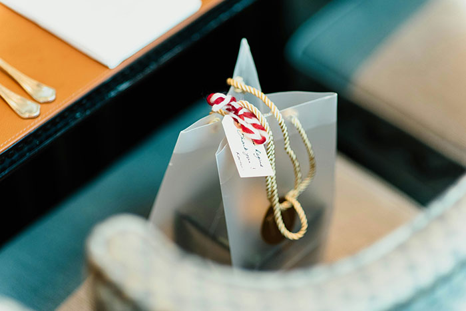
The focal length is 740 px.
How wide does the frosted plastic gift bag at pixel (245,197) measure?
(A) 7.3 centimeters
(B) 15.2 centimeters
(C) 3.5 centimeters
(B) 15.2 centimeters
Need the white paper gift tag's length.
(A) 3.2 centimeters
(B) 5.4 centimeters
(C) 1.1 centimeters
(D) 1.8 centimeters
(B) 5.4 centimeters
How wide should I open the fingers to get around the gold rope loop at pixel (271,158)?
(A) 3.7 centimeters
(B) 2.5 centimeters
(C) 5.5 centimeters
(A) 3.7 centimeters
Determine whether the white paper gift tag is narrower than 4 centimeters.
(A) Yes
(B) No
(A) Yes
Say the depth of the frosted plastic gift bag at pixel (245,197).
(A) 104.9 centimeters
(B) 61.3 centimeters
(B) 61.3 centimeters
